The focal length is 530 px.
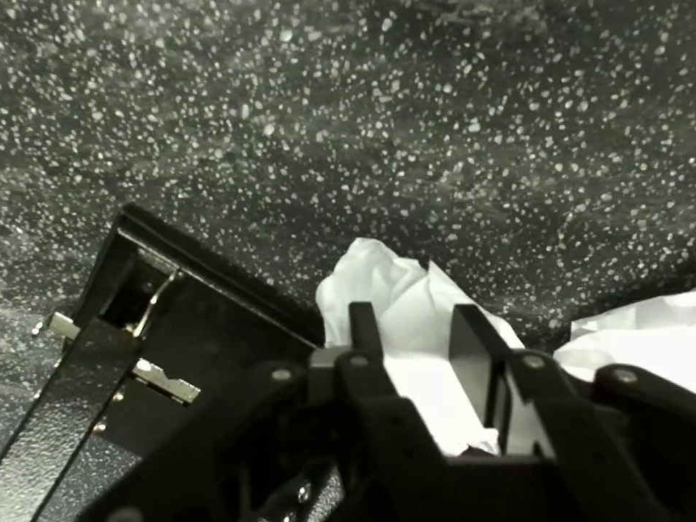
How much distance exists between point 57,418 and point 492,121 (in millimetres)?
178

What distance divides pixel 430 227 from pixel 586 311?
7.1 centimetres

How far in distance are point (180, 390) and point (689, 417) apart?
0.681 feet

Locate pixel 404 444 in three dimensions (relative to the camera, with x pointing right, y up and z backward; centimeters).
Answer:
(0.9, -3.1, -9.1)

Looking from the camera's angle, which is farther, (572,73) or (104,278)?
(104,278)

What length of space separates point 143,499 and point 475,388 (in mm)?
94

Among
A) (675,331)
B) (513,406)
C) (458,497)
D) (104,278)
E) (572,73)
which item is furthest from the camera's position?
(104,278)

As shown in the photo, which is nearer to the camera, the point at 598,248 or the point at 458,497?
the point at 458,497

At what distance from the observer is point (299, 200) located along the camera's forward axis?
0.652 ft

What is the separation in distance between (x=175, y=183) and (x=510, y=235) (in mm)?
127

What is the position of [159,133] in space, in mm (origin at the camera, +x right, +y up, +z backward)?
(-69, 47, -190)

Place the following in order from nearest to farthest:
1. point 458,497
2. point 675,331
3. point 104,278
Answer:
point 458,497, point 675,331, point 104,278

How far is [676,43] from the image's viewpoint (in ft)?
0.506

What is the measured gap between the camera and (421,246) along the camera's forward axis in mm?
204

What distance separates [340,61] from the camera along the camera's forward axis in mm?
168

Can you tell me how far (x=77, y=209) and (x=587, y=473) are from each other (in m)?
0.206

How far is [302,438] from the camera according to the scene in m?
0.118

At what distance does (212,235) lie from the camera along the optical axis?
21.4 cm

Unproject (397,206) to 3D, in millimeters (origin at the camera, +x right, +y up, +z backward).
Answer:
(18, 20, -195)

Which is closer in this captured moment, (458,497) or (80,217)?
(458,497)

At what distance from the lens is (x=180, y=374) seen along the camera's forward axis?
244 mm

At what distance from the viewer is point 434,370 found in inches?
7.05

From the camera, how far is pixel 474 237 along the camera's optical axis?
0.653ft
